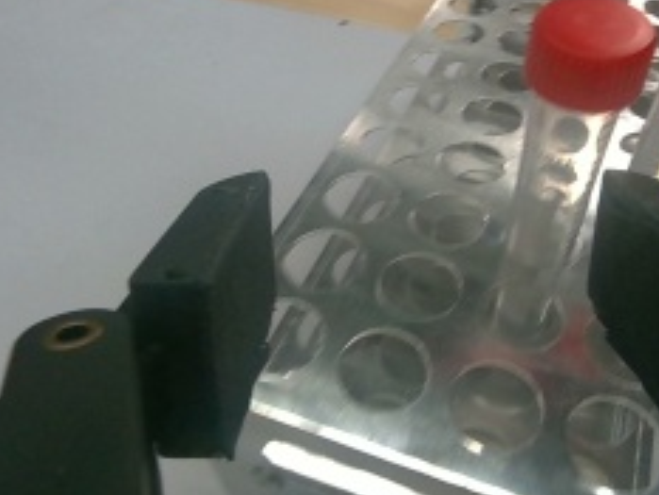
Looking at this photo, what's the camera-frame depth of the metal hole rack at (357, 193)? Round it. The camera is separated from the metal hole rack at (357, 193) by 6 in.
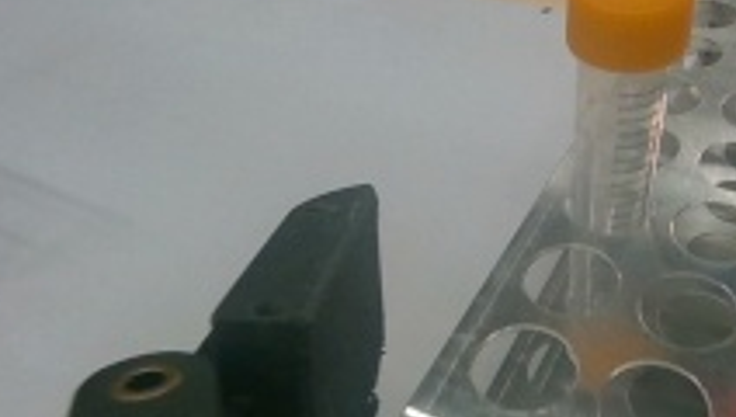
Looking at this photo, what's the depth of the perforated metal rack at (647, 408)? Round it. The camera is separated from the perforated metal rack at (647, 408) by 5 in.
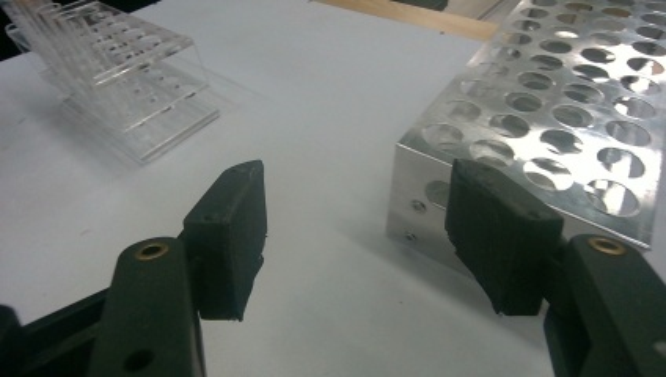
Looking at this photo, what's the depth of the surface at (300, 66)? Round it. The camera is separated from the surface at (300, 66) by 14 in.
